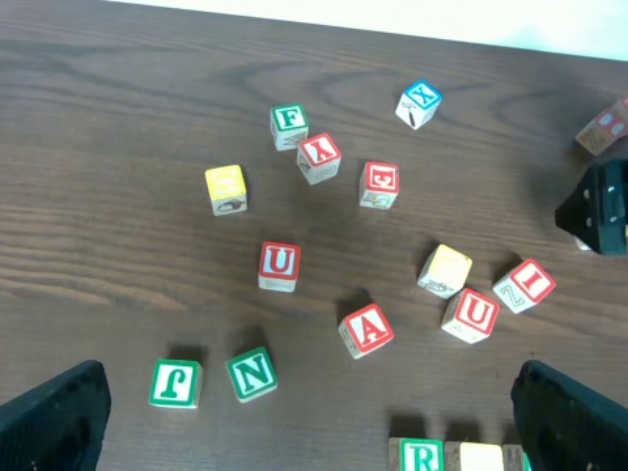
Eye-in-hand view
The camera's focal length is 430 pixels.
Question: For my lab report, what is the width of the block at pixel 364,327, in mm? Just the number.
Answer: 36

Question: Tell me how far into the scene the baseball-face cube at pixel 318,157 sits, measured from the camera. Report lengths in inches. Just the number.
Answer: 15

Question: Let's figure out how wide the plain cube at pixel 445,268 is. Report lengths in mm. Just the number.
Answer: 33

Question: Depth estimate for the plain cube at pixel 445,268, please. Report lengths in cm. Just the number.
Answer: 34

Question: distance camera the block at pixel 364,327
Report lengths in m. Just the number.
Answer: 0.32

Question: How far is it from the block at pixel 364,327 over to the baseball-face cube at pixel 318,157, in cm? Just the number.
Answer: 15

